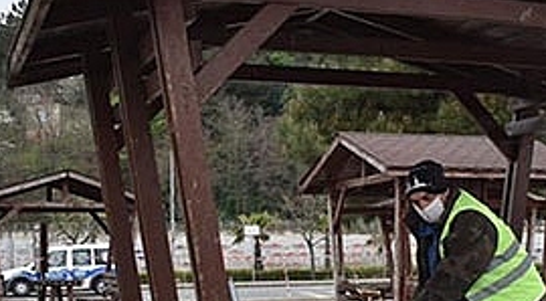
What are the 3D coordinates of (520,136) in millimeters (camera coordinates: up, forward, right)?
(93, 7548, 1551)

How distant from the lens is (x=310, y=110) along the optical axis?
115 feet

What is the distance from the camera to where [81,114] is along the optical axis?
57.6m

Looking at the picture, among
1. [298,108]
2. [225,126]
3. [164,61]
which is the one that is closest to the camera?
[164,61]

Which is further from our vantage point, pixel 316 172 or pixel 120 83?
pixel 316 172

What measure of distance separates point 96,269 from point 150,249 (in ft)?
102

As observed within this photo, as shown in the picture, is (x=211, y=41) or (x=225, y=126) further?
(x=225, y=126)

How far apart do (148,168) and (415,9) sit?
158cm

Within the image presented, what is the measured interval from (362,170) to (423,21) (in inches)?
513

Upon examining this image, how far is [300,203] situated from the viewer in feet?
162

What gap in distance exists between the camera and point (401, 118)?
3190 cm

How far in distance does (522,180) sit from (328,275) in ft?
125

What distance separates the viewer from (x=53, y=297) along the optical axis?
21.9 meters

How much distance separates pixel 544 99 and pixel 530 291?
2.06 metres

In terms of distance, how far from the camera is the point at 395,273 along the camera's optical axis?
19288 mm

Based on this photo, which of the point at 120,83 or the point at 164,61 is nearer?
the point at 164,61

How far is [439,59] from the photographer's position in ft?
21.8

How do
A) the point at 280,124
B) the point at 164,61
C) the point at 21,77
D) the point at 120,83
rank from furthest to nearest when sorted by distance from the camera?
the point at 280,124
the point at 21,77
the point at 120,83
the point at 164,61

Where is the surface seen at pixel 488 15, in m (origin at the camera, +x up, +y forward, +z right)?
(0.64, 5.69, 1.01)

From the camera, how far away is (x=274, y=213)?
5296 centimetres

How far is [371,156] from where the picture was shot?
1912 cm

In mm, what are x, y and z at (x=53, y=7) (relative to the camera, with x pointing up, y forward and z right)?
(671, 5929, -1023)

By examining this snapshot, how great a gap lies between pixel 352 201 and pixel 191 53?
18.7 meters
